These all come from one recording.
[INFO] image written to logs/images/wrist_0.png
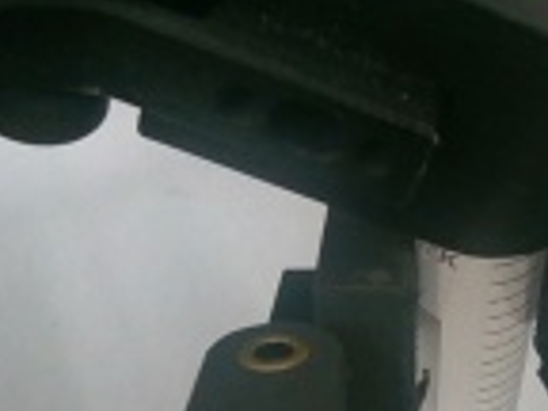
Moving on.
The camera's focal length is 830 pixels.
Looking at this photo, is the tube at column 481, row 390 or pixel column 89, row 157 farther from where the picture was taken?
pixel column 89, row 157
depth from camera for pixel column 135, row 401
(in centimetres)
approx. 22.2 cm
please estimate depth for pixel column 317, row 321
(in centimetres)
approx. 8.6 cm
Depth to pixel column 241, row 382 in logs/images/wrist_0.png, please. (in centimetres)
approx. 7.8 cm
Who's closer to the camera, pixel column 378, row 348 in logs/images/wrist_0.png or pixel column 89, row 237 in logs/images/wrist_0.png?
pixel column 378, row 348 in logs/images/wrist_0.png
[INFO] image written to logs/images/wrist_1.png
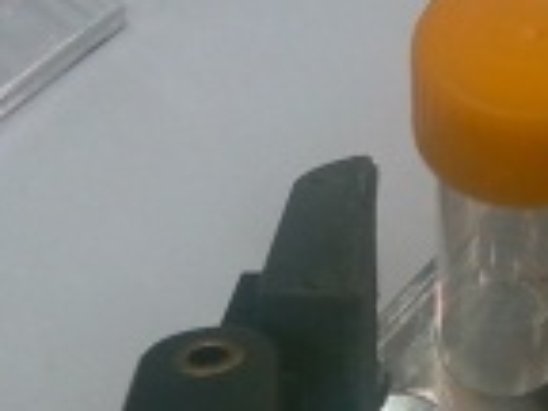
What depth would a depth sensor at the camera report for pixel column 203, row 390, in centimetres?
approx. 6.9 cm
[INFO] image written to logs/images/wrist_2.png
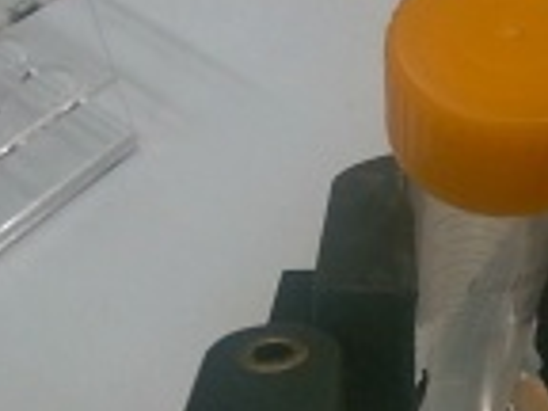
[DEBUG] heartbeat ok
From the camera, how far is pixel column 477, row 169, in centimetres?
approx. 6.7 cm
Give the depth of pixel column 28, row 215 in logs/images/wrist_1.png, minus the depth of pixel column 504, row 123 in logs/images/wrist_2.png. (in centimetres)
16.7 cm
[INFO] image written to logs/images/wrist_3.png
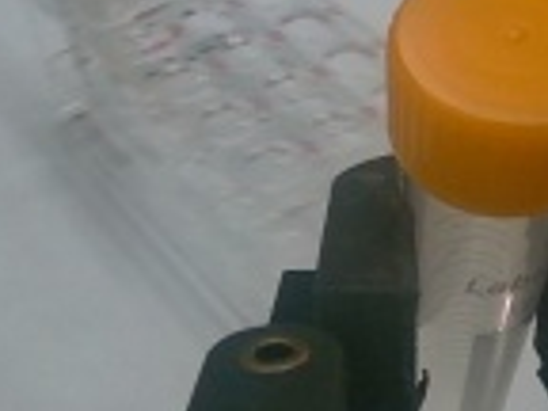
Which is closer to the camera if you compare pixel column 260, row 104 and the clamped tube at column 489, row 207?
the clamped tube at column 489, row 207
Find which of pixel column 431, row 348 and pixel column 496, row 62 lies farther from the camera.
pixel column 431, row 348
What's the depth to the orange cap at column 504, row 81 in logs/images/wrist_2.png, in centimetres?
approx. 6.3 cm
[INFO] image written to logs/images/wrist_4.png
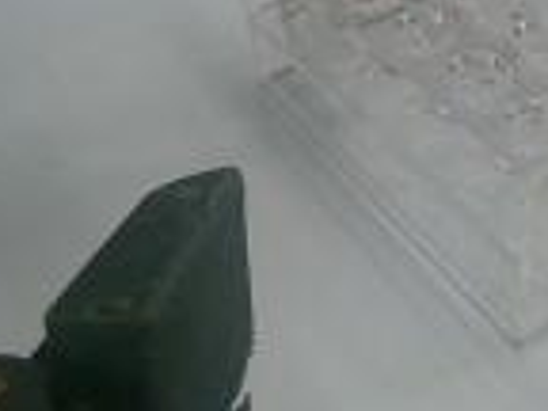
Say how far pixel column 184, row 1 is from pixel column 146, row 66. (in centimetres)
approx. 4.3 cm
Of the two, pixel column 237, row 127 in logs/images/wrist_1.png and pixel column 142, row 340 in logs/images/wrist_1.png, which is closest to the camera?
pixel column 142, row 340 in logs/images/wrist_1.png
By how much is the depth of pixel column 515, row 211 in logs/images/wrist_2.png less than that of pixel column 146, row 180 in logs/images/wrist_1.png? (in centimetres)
15.9 cm
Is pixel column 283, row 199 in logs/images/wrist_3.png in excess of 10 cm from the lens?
yep
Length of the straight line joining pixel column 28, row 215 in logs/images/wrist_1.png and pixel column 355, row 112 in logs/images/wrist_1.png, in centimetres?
approx. 9.1 cm
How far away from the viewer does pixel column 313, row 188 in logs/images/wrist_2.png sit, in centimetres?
approx. 28.1 cm
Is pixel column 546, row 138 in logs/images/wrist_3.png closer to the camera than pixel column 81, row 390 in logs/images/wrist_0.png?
yep
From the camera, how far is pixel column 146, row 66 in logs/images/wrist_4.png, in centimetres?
approx. 34.8 cm
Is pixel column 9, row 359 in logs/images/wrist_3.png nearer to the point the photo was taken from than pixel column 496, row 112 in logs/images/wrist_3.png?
nope
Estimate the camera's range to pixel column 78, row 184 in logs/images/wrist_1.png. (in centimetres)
approx. 23.2 cm
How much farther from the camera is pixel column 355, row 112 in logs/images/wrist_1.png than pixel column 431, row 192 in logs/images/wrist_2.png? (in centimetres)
16.0 cm
